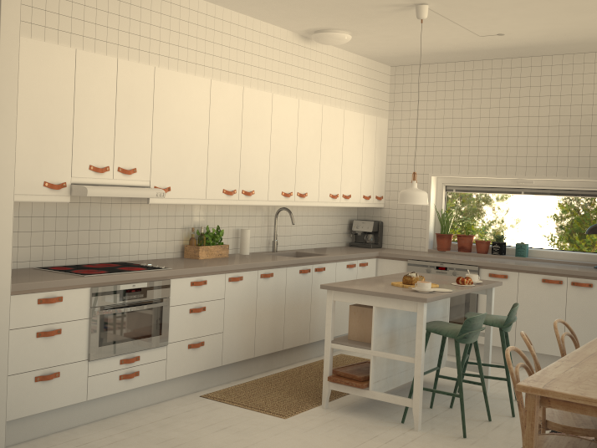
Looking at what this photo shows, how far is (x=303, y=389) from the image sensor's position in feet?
18.5

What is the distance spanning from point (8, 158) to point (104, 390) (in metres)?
1.61

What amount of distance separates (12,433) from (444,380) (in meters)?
3.47

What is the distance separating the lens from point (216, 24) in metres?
5.62

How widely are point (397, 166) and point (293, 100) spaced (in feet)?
6.28

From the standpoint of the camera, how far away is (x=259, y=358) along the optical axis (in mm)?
6054

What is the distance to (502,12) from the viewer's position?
18.2 feet

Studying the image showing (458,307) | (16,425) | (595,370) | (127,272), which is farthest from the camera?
(458,307)

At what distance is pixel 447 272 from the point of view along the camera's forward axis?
7.09 meters

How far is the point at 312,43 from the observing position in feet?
22.1

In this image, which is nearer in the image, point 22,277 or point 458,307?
point 22,277

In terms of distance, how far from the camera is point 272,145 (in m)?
6.32

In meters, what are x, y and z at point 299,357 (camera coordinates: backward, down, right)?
(-6.56, 1.17, 0.01)

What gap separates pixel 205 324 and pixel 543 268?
10.1 feet

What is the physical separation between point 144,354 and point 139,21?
2242 mm

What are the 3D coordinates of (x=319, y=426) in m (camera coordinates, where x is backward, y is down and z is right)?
(-4.79, 1.30, 0.13)

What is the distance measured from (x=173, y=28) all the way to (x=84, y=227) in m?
1.55

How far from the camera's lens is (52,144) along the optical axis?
174 inches

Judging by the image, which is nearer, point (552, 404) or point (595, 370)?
point (552, 404)

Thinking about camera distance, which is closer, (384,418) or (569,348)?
(384,418)

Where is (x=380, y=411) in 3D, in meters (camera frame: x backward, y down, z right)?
(-5.20, 1.30, 0.57)

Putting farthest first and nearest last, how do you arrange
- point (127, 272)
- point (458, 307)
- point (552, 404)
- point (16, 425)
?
point (458, 307) > point (127, 272) > point (16, 425) > point (552, 404)

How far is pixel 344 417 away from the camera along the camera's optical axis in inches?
198
